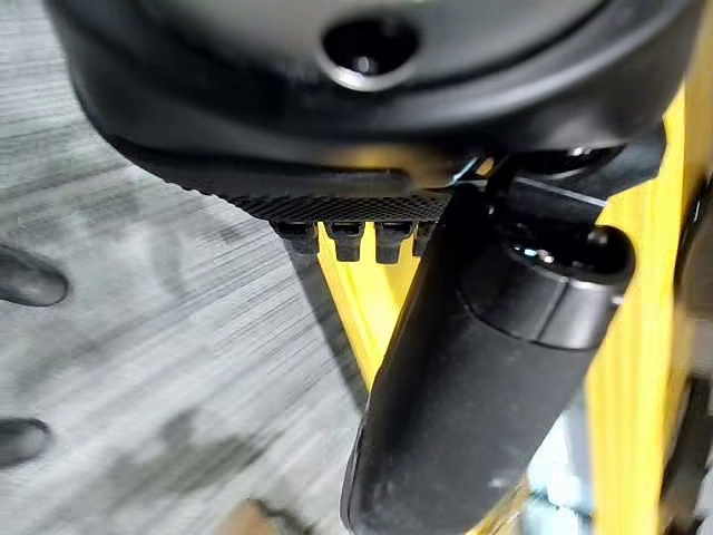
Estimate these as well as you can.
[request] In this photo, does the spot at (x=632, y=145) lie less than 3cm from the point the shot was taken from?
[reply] No.
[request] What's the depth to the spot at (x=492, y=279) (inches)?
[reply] Approximately 2.9in.
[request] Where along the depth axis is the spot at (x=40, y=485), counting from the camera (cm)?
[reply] Approximately 49.1cm.
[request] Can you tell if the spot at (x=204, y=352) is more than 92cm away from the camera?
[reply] No.
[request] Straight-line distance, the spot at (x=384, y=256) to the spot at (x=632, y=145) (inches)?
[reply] Approximately 4.8in.
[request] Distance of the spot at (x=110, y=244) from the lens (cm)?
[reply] Approximately 51.2cm.
